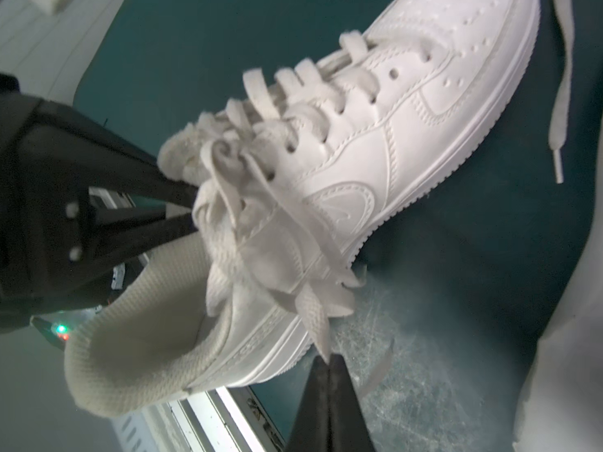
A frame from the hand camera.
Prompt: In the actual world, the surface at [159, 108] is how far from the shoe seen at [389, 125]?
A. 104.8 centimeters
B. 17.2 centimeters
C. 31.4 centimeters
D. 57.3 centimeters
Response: C

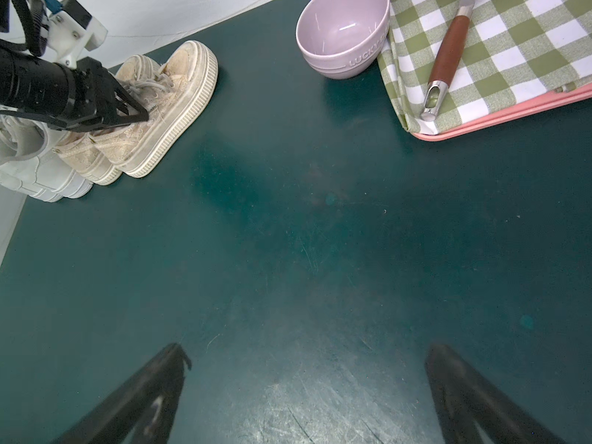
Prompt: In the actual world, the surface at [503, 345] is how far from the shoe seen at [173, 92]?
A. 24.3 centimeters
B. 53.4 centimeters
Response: B

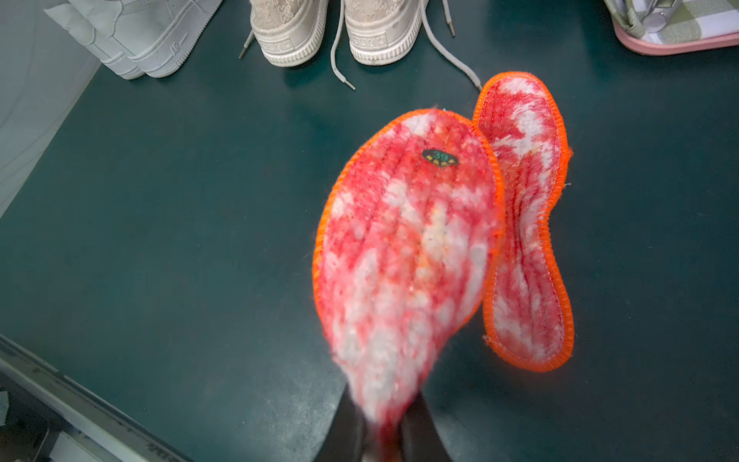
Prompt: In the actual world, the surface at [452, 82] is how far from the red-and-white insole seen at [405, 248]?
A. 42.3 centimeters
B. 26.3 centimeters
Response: B

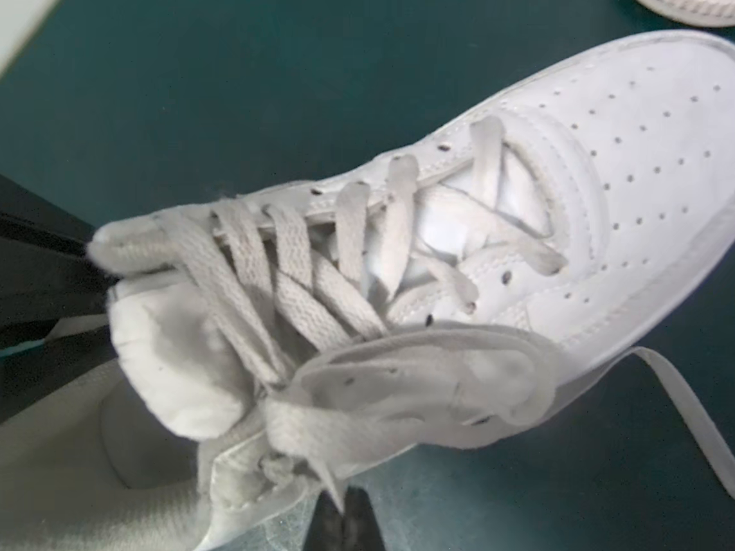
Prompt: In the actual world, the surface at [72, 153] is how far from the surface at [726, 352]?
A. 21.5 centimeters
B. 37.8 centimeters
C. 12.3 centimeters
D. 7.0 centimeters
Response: B

